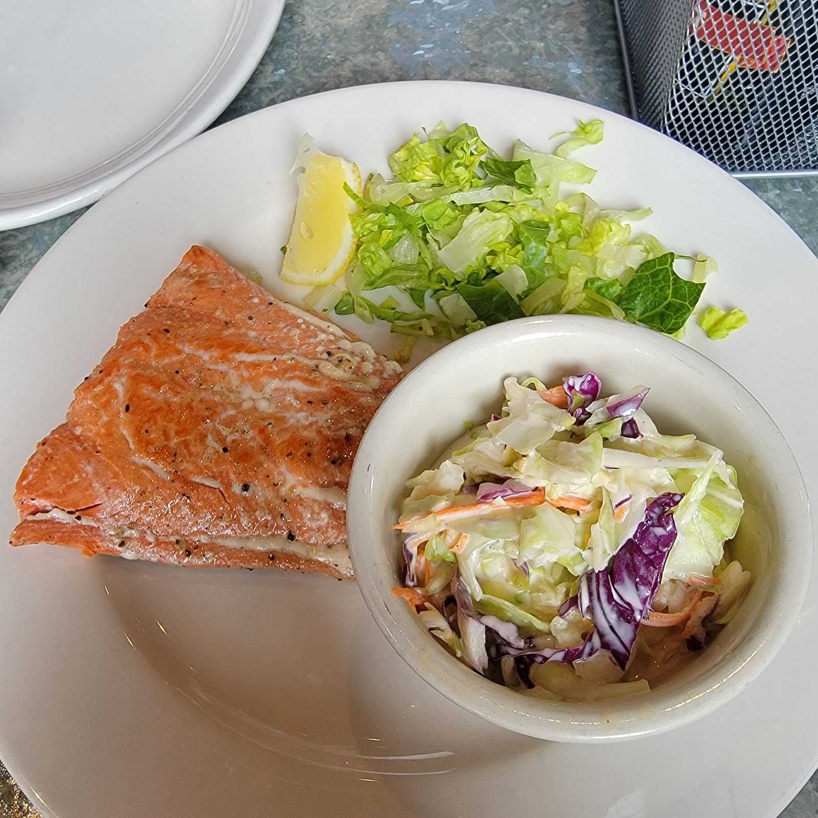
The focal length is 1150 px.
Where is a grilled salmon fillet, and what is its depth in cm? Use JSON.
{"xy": [210, 433], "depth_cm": 37.1}
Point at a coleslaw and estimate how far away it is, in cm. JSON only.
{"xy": [572, 544], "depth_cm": 30.7}
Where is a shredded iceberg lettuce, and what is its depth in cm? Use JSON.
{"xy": [508, 244], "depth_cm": 41.2}
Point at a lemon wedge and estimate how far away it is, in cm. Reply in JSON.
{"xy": [321, 218], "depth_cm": 41.0}
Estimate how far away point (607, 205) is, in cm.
41.0
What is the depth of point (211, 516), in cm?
36.8
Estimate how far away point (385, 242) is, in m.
0.41
